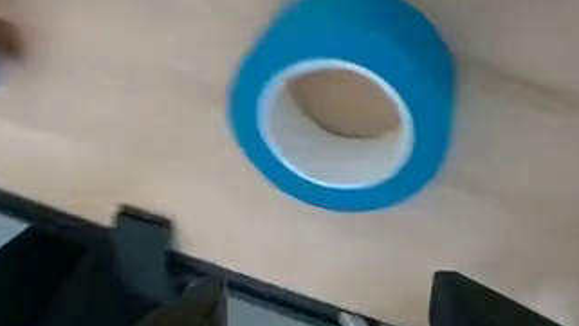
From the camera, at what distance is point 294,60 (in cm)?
15.9

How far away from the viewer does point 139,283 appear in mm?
280

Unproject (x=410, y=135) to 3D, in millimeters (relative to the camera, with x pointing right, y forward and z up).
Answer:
(33, 161, 7)

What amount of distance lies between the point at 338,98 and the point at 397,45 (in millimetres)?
47

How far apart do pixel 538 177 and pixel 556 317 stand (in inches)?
2.70

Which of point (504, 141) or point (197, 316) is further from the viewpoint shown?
point (504, 141)

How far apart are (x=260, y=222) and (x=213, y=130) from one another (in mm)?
46

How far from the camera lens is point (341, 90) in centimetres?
19.1

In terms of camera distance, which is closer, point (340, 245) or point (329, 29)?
point (329, 29)

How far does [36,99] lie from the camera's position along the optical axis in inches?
9.37

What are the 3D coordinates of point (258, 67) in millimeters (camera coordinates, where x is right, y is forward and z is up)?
(-9, 164, 26)

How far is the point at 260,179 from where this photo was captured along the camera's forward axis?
0.23 meters

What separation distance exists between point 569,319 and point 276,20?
156 mm

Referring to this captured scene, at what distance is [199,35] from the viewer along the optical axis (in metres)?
0.20

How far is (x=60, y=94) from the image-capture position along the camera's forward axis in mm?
232

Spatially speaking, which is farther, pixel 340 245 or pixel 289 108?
pixel 340 245

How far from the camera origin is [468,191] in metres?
0.20

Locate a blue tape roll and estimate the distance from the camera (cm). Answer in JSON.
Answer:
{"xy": [345, 98], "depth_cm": 19.2}
